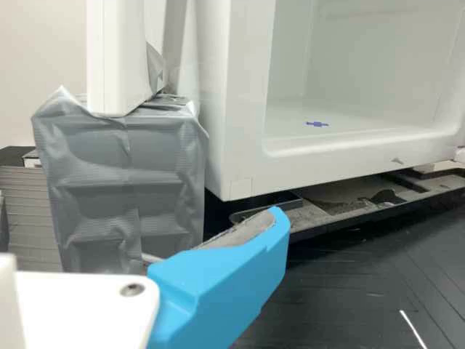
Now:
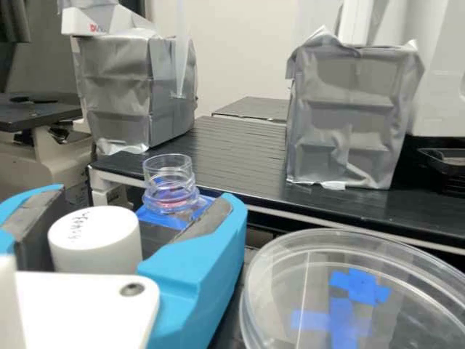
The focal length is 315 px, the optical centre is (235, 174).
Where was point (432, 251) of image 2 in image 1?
out of view
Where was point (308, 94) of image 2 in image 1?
[63, 178]
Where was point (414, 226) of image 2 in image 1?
out of view
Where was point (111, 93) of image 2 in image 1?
out of view
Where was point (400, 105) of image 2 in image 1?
[191, 180]
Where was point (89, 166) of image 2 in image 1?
out of view
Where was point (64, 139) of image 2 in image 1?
out of view
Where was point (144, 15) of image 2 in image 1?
out of view
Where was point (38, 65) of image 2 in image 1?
out of view
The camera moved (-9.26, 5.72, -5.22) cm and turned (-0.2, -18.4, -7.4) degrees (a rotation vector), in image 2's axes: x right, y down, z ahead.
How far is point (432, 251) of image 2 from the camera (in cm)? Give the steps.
Match in image 1: out of view, so can't triangulate
Depth ≈ 21.4 cm
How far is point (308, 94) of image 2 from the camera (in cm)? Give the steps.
Match in image 1: (63, 178)
Lens distortion: small
Without the rotation = (63, 178) rotated by (0.2, 18.4, 7.4) degrees = (179, 163)
Disparity in x = 179 − 308 = -129 px
Pixels from centre = 179 − 235 = -56 px
Depth = (focal length × move right − pixels from centre × move ahead) / disparity = (315 × (-9.26) − (-56) × (-5.22)) / (-129) = (-2916.9 − 292.32) / (-129) = -3209.22 / (-129) = 24.9 cm
